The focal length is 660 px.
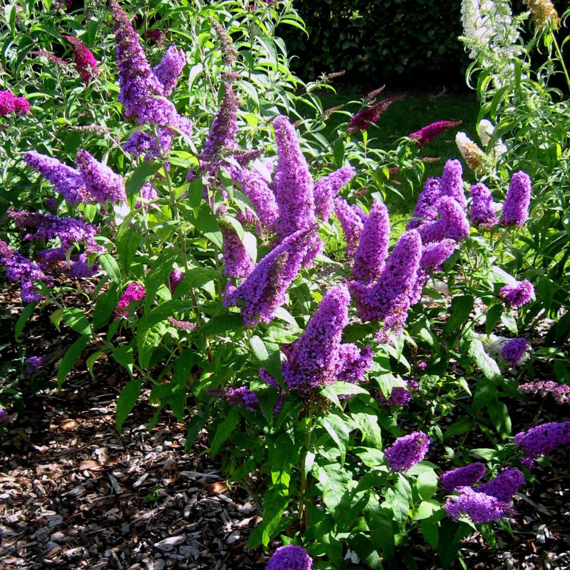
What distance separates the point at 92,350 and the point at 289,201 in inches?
102

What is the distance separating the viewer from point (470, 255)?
318 centimetres

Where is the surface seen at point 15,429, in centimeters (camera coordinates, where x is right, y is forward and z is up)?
(-159, 387, -85)

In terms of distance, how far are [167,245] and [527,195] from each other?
159 centimetres

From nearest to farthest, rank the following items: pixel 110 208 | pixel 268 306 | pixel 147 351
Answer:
pixel 268 306 < pixel 147 351 < pixel 110 208

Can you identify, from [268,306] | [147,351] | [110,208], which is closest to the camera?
[268,306]

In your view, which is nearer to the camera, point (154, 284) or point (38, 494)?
point (154, 284)

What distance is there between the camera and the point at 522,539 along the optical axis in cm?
298

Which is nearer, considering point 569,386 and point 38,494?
point 569,386

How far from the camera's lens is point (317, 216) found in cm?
253

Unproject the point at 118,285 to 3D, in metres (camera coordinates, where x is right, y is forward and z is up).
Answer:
(-0.68, 2.69, 0.00)

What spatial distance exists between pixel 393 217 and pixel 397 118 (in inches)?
148

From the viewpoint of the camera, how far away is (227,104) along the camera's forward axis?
221cm

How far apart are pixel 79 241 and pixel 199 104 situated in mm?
1134

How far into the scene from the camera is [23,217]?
2639 mm

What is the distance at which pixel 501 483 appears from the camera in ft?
7.73

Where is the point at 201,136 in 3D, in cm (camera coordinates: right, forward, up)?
(-41, 319, 72)

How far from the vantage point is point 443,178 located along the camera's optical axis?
9.36 feet

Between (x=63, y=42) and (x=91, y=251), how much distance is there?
6.81ft

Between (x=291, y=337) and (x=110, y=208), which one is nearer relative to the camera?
(x=291, y=337)

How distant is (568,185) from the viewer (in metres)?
3.72

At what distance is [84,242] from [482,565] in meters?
2.19

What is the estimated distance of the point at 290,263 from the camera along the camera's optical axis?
6.72ft
